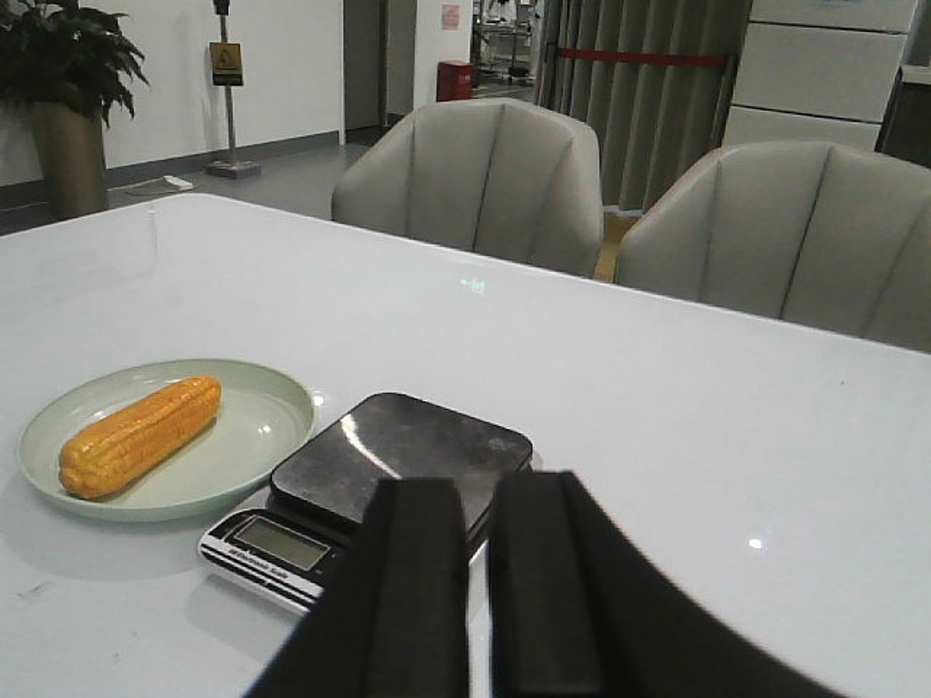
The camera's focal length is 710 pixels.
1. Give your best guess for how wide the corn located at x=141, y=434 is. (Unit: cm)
4.7 cm.
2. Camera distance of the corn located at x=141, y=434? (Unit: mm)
482 mm.
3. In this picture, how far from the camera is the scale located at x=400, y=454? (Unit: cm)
48.2 cm.
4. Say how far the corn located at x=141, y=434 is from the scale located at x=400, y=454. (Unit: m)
0.173 m.
